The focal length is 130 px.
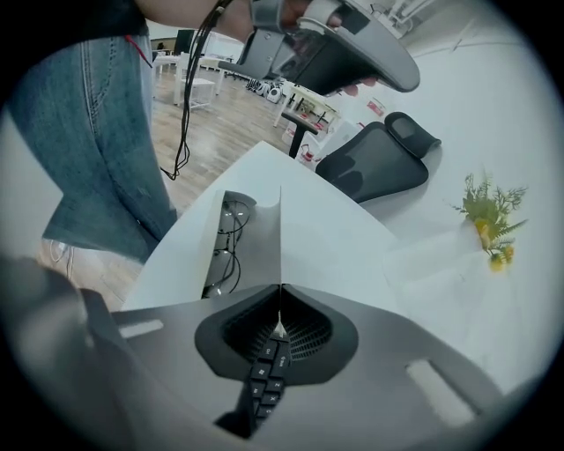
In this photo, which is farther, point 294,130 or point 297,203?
point 294,130

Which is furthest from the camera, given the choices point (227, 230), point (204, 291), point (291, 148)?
point (291, 148)

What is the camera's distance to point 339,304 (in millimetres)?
71

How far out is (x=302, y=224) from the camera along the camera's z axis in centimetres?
23.2

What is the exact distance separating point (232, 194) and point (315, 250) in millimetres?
159

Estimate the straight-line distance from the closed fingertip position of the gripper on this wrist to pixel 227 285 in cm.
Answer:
6.2

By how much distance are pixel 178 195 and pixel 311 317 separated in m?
1.162

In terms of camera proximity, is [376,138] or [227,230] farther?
[376,138]

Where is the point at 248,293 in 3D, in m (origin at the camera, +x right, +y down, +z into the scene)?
(-0.025, 0.053, 0.089)

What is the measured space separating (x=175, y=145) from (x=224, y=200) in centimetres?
148.5

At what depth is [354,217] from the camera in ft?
1.061

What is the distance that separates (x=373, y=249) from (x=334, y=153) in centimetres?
75.6

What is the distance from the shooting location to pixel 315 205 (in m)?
0.272

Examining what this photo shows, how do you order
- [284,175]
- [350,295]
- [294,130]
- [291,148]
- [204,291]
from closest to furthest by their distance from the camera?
[204,291]
[350,295]
[284,175]
[291,148]
[294,130]

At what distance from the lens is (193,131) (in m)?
1.208

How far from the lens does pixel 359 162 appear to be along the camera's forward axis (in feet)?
2.130

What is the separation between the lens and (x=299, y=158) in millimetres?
953

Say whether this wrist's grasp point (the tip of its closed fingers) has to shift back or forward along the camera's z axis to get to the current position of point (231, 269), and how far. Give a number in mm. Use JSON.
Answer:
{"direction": "forward", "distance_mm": 36}

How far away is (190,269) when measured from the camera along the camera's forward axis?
128mm

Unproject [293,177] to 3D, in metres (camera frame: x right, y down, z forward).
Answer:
(0.026, -0.097, 0.286)

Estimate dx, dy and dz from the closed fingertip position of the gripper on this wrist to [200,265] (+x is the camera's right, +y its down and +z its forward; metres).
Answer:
(-0.080, -0.006, 0.018)

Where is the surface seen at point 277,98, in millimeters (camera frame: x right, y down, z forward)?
(-128, -3096, 2642)

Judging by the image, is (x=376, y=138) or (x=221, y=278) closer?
(x=221, y=278)

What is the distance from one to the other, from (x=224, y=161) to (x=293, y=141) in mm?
782

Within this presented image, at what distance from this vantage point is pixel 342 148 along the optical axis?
77.7cm

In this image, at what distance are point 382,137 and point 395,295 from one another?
0.772m

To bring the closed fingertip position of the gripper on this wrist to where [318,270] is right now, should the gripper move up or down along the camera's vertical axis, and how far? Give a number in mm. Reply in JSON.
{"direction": "down", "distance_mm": 26}
